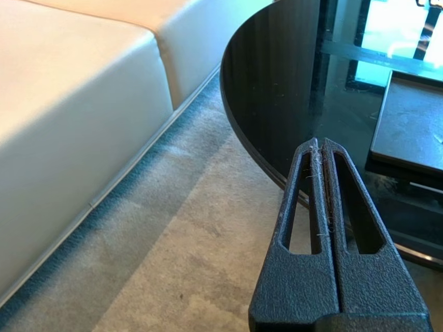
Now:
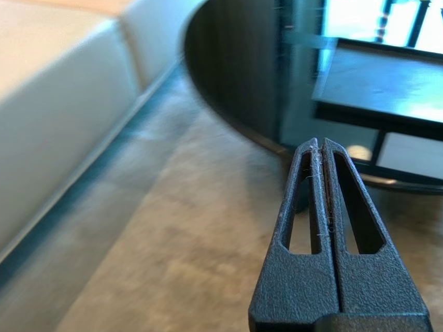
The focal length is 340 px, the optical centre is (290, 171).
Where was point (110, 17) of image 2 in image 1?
[147, 33]
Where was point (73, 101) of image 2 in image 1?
[105, 121]
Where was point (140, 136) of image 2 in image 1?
[171, 151]
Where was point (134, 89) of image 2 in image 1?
[169, 104]
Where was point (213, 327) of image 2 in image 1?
out of view
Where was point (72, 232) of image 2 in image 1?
[94, 253]
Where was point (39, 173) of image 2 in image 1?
[64, 197]
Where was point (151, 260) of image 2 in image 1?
[171, 293]
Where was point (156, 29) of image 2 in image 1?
[195, 43]
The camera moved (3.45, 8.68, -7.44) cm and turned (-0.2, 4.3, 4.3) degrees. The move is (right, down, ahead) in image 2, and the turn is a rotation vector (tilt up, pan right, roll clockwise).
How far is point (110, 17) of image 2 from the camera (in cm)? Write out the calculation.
Match in image 1: (147, 33)
Lens distortion: small
Without the rotation = (147, 33) rotated by (0.2, -4.3, -4.3) degrees = (105, 39)
Shift in y = 39 - 17 = 22 px
Pixels from centre = 39 - 171 = -132 px
Depth = (focal length * move down - pixels from centre * move ahead) / shift = (340 * 8.68 - (-132) * (-7.44)) / 22 = (2951.2 - 982.08) / 22 = 1969.12 / 22 = 89.5 cm
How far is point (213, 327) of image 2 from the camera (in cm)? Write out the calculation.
Match in image 1: out of view, so can't triangulate
Depth: about 76.2 cm
